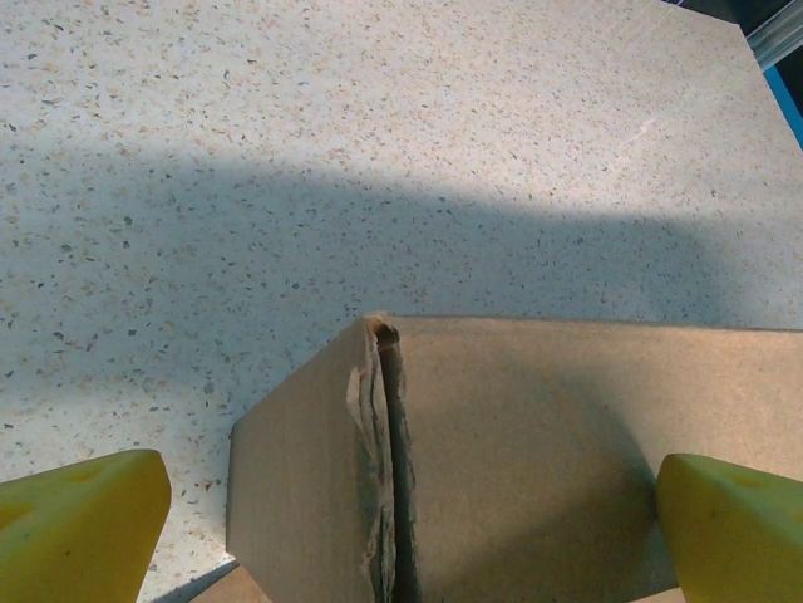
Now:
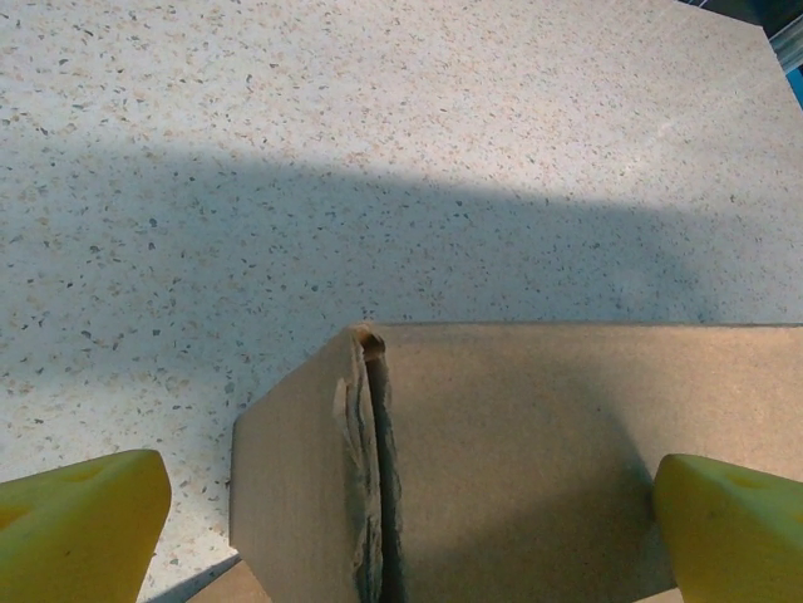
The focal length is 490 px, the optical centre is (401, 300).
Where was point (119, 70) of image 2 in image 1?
[91, 66]
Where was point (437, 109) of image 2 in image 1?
[418, 106]
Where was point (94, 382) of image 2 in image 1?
[67, 384]
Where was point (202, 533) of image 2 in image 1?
[182, 537]
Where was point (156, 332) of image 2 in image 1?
[132, 332]
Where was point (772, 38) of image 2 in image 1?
[748, 36]
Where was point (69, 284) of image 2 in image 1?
[40, 284]
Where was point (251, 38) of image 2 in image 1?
[228, 33]
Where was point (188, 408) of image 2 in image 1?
[166, 410]
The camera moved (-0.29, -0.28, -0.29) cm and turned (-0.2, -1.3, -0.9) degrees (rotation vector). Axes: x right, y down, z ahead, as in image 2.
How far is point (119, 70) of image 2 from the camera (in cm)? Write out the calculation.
Match in image 1: (91, 66)
Lens distortion: small
Corrected for the turn = (91, 66) rotated by (0.2, 1.3, 0.9) degrees = (110, 62)
Parallax in x = 110 − 119 = -9 px, too small to triangulate
Depth by eye ≈ 24.0 cm
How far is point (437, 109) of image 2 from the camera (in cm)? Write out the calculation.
Match in image 1: (418, 106)
Lens distortion: small
Corrected for the turn = (418, 106) rotated by (0.2, 1.3, 0.9) degrees = (432, 104)
Parallax in x = 432 − 437 = -5 px, too small to triangulate
Depth by eye ≈ 31.9 cm
